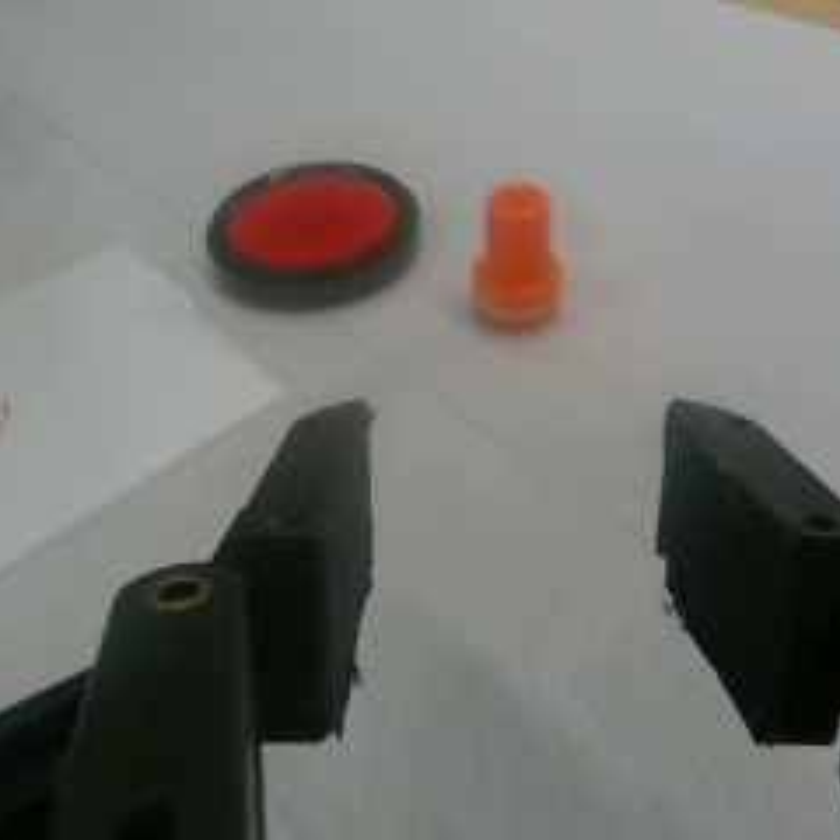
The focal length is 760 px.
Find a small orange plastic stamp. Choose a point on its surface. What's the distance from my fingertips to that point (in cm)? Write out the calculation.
Where the fingertips would meet: at (510, 463), depth ≈ 11.2 cm
Small orange plastic stamp: at (519, 260), depth ≈ 21.2 cm
Forward = object depth - fingertip depth = 21.2 - 11.2 = 10.0 cm
Right of the fingertips ≈ 1.1 cm
Down from the fingertips ≈ -5.1 cm
Total distance = √(forward² + right² + down²) = √(10.0² + 1.1² + (-5.1)²) = 11.3 cm
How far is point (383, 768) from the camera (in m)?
0.142
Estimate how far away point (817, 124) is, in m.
0.297
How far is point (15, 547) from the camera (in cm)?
18.1
